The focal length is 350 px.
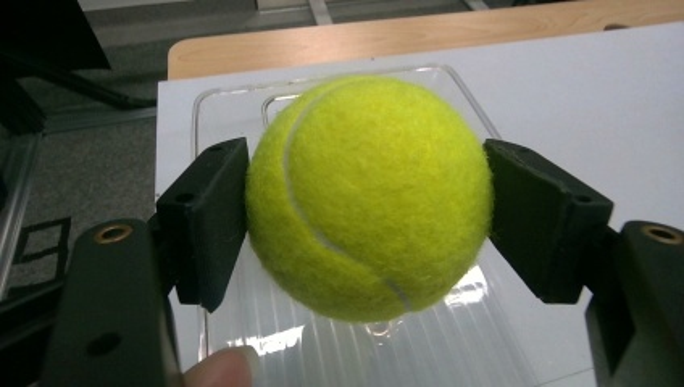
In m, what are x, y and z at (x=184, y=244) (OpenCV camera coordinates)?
(-0.035, 0.011, 0.077)

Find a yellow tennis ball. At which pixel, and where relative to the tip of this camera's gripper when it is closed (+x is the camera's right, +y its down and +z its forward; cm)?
(367, 197), offset (0.1, 0.6, -2.4)

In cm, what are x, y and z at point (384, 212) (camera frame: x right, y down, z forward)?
(1.0, 0.4, 8.3)

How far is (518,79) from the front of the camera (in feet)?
1.13

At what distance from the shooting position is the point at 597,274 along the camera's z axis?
0.08 metres

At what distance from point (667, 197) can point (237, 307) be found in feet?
1.06

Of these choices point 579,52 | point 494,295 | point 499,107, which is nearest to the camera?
point 494,295

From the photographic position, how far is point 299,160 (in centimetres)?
8.8

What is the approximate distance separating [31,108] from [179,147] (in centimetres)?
121.4

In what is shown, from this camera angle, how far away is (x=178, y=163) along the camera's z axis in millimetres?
263

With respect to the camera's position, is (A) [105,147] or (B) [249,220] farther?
(A) [105,147]

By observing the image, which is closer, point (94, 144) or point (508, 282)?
point (508, 282)

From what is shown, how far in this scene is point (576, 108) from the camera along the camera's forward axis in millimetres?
323

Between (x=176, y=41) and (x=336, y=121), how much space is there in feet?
5.51

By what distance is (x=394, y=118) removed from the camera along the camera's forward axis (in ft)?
0.29

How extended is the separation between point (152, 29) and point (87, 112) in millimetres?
537

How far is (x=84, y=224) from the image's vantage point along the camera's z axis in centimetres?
96.2

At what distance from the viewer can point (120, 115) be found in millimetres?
1200
